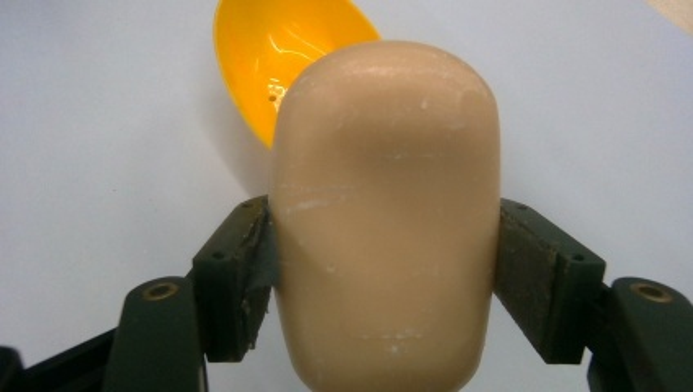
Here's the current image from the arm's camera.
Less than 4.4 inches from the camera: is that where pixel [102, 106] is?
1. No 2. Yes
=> 1.
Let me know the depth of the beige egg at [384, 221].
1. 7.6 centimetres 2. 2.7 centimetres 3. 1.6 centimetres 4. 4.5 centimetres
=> 1.
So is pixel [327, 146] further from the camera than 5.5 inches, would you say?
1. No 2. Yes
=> 1.
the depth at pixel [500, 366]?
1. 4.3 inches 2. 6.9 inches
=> 2.
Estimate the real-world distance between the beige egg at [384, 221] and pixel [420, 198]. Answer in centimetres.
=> 0.9 centimetres
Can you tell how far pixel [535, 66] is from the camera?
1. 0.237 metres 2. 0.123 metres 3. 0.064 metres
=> 1.
